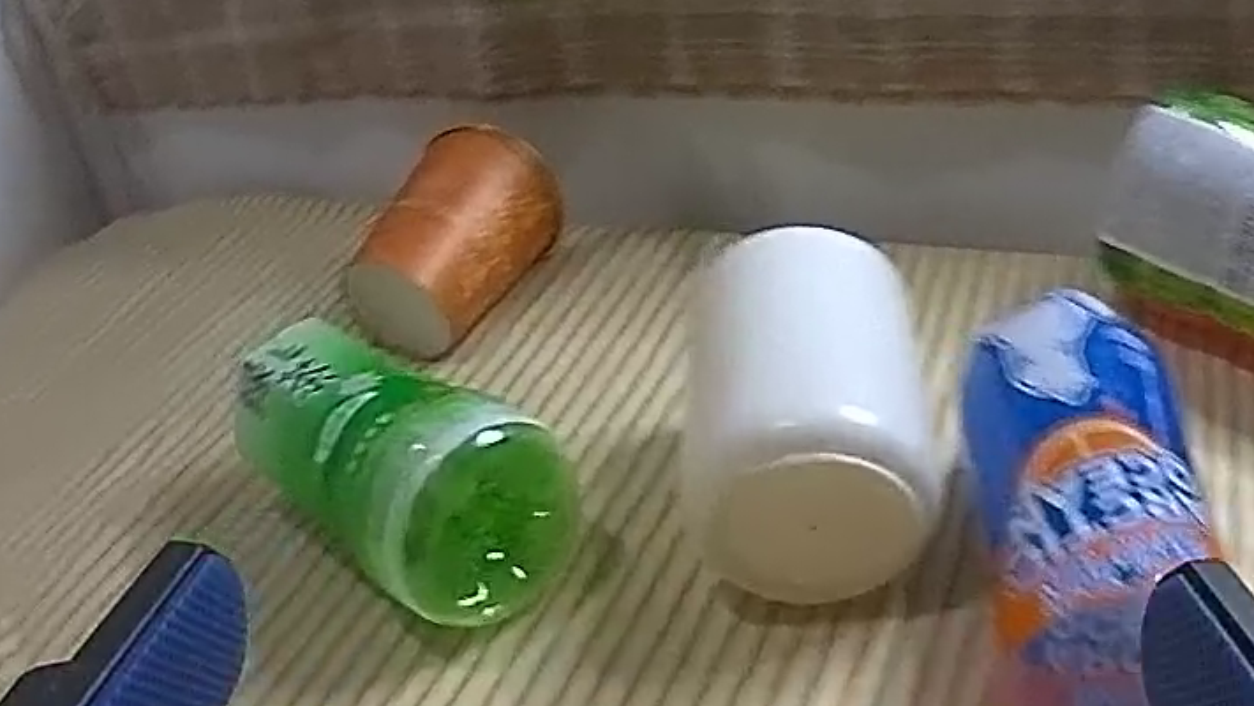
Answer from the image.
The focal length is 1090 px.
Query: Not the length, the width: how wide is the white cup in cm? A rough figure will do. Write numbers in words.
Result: seven centimetres
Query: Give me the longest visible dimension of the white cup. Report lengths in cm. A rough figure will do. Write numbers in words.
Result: eleven centimetres
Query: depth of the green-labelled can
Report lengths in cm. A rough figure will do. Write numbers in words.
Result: twenty-eight centimetres
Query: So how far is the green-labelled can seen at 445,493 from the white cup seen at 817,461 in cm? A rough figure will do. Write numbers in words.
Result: ten centimetres
